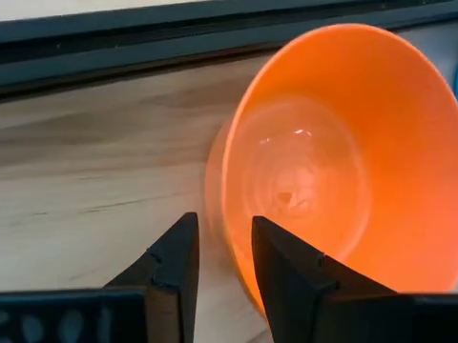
Tool frame: the orange bowl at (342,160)'s up/down offset from the tool axis? In millimetres, please. up 8 mm
Should the jaws be shifted right to match up with the orange bowl? yep
In the approach direction, what's the distance between the fingertips and the orange bowl? In millimetres, please. roughly 55 mm
